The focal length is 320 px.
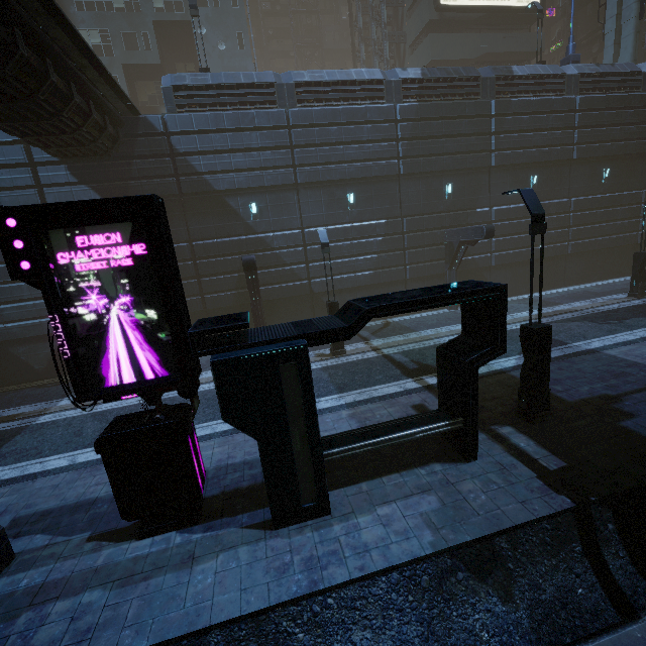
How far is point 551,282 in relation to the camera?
2248 centimetres

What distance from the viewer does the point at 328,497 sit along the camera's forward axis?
606cm

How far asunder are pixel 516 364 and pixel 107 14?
37.5 m

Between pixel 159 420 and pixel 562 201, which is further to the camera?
pixel 562 201

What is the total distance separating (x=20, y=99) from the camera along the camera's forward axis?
31.1 ft

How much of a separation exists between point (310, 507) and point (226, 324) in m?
3.72

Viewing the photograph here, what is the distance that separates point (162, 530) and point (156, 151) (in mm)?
16294

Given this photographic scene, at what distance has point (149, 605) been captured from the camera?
491 cm

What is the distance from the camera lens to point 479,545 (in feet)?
17.5

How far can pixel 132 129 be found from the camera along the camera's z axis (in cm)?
1528

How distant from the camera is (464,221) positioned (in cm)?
1991

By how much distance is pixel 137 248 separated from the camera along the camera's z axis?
5.28 metres

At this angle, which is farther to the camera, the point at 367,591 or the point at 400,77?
the point at 400,77

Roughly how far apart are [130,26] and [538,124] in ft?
103

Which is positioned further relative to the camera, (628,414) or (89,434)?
(89,434)

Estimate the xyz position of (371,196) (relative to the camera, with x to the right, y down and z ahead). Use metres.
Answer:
(2.82, -7.29, 18.58)

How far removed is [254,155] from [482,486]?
17.0 metres

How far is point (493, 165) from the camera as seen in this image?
19.6 meters

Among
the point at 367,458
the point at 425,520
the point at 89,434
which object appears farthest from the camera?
the point at 89,434

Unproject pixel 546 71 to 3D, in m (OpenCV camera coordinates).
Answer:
(13.70, -15.44, 19.80)

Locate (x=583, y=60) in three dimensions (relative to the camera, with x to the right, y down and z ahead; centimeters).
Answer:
(2999, -3022, 3712)

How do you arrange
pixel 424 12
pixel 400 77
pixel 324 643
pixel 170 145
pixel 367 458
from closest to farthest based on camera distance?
pixel 324 643
pixel 367 458
pixel 170 145
pixel 400 77
pixel 424 12

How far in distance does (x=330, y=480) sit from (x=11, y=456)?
9.84 meters
